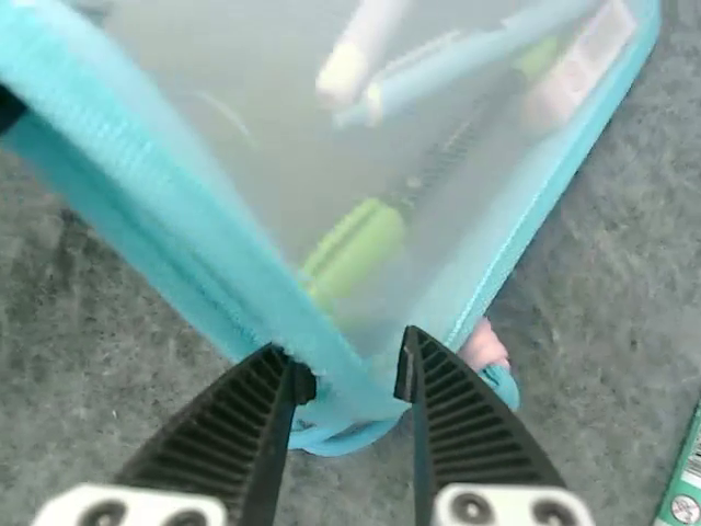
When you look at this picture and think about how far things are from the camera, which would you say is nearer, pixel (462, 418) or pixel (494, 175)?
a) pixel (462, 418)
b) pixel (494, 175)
a
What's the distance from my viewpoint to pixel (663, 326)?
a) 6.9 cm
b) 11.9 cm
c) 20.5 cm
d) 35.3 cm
c
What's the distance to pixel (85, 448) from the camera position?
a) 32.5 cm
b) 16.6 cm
b
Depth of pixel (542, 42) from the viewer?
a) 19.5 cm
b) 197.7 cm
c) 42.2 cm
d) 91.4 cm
a
